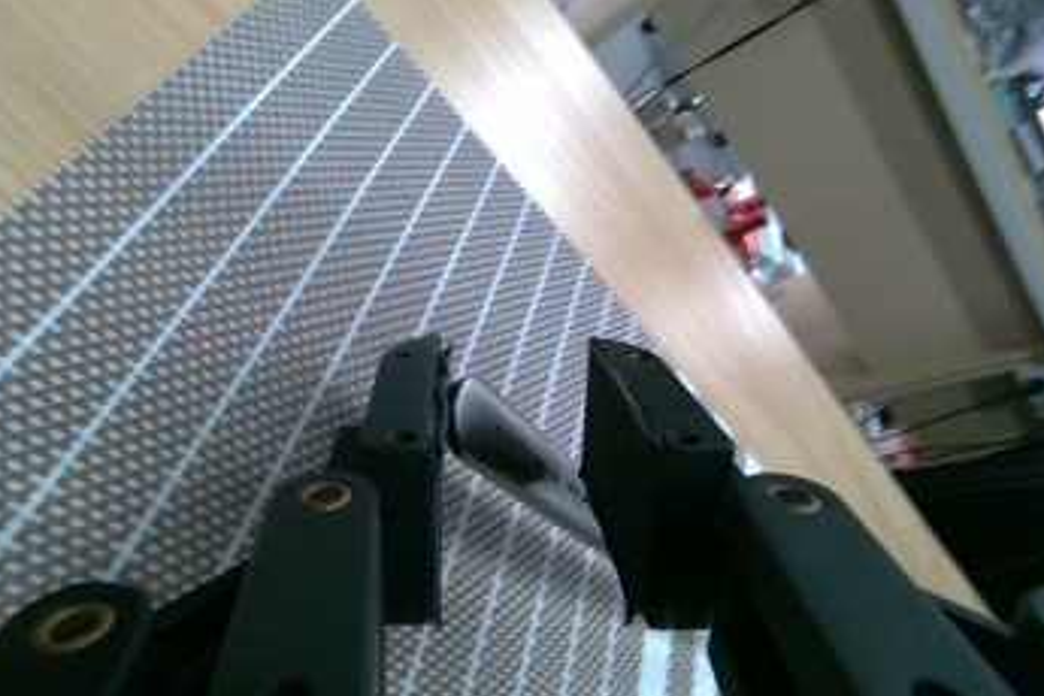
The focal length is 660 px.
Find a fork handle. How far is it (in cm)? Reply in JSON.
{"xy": [522, 455], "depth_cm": 11.2}
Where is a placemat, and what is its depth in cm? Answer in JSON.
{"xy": [122, 388], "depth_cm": 9.2}
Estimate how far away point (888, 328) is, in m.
1.587
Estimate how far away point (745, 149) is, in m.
1.406
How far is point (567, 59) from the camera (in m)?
0.222
